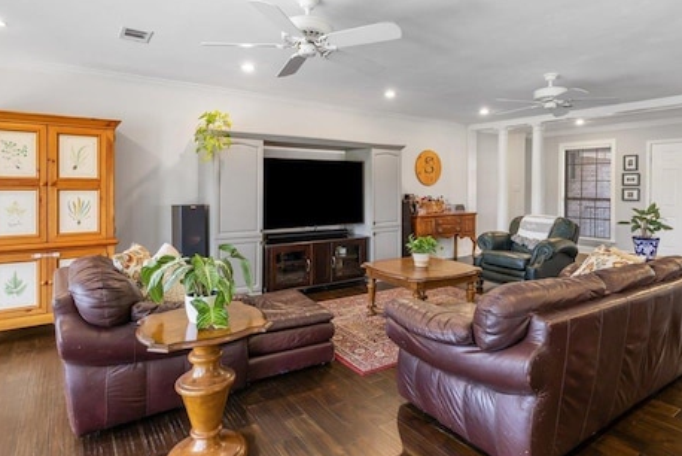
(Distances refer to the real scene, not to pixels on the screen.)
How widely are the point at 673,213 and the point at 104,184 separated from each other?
8.37 m

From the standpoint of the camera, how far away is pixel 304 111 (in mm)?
5863

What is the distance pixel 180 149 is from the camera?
499 centimetres

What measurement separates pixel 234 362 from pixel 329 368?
30.3 inches

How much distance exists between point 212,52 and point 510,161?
6720 mm

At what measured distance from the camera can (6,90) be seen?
4173 mm

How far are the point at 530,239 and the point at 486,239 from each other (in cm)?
58

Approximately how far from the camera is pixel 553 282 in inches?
81.3

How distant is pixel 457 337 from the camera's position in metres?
2.07

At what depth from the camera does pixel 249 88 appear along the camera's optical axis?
16.9 ft

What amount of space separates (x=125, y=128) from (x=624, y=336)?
16.2 feet

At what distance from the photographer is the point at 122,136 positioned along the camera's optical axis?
4685mm

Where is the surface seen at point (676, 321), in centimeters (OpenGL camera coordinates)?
(218, -60, -262)

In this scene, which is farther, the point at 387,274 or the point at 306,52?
the point at 387,274

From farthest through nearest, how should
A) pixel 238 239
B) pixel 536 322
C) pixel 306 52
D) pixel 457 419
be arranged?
pixel 238 239 → pixel 306 52 → pixel 457 419 → pixel 536 322

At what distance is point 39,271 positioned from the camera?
3.91m

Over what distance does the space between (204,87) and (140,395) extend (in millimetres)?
3677

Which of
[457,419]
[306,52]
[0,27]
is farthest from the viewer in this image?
[0,27]

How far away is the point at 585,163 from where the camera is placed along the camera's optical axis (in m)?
7.98

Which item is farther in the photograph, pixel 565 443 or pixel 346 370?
pixel 346 370

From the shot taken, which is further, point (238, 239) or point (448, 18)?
point (238, 239)

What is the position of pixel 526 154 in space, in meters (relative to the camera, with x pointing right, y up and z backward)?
(4.14, 1.65, -8.96)

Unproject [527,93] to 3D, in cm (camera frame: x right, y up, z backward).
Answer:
(244, 176, -519)
